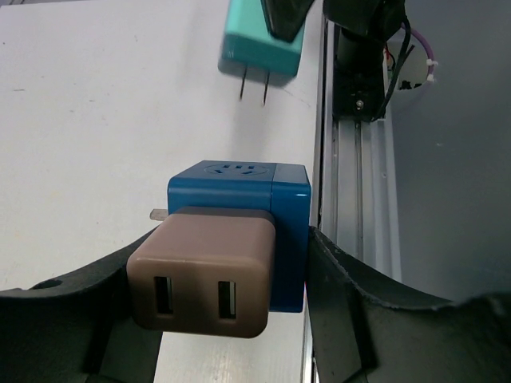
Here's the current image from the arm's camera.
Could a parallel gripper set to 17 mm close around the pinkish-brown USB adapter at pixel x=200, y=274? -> no
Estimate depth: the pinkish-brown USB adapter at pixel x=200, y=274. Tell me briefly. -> The depth of the pinkish-brown USB adapter at pixel x=200, y=274 is 83 mm.
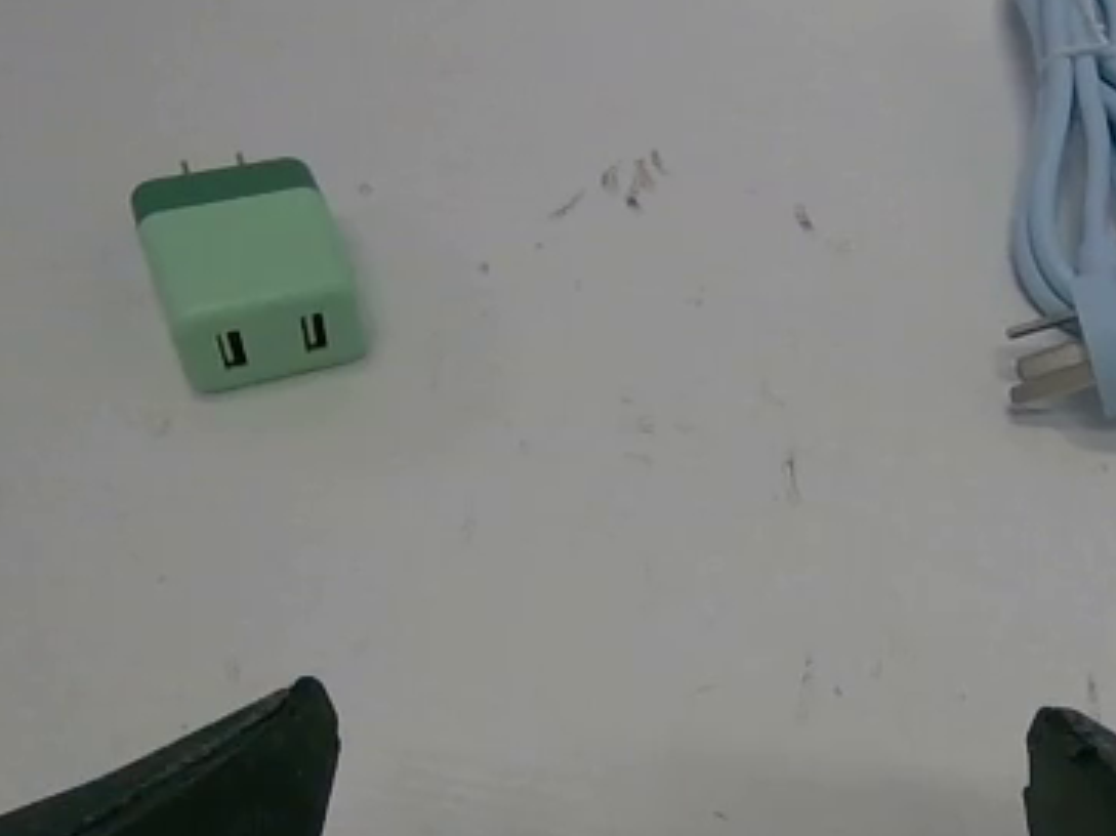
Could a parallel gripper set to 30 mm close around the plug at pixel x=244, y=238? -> no
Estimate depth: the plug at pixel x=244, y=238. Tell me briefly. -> The depth of the plug at pixel x=244, y=238 is 268 mm.
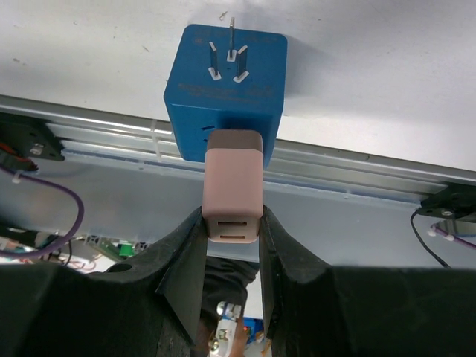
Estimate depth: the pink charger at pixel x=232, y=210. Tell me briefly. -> The depth of the pink charger at pixel x=232, y=210 is 124 mm.
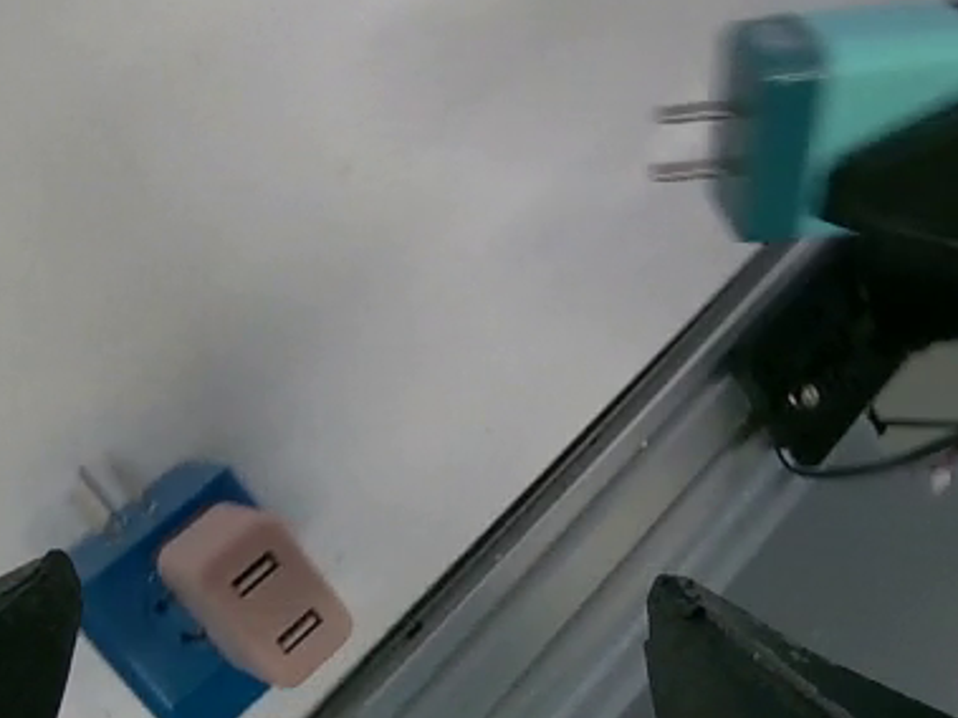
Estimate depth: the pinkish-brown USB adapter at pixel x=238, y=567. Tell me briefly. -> The depth of the pinkish-brown USB adapter at pixel x=238, y=567 is 230 mm.
